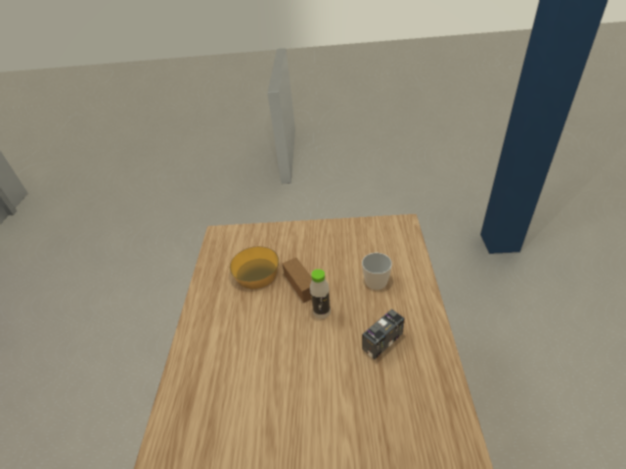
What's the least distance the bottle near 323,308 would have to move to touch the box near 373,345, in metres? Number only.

0.119

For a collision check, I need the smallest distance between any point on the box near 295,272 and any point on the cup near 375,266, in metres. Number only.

0.118

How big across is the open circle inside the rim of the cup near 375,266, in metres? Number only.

0.070

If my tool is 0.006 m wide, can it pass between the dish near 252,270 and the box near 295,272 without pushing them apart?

yes

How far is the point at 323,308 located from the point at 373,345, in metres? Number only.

0.154

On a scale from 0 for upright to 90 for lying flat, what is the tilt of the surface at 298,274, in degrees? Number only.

89

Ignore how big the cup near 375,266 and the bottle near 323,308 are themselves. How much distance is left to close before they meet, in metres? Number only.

0.108

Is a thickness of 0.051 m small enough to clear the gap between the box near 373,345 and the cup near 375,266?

yes

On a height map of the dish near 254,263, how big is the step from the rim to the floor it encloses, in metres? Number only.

0.037

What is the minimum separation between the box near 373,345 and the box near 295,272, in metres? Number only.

0.182

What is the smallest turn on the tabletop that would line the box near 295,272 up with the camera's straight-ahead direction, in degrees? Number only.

25

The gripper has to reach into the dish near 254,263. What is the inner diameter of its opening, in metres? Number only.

0.128

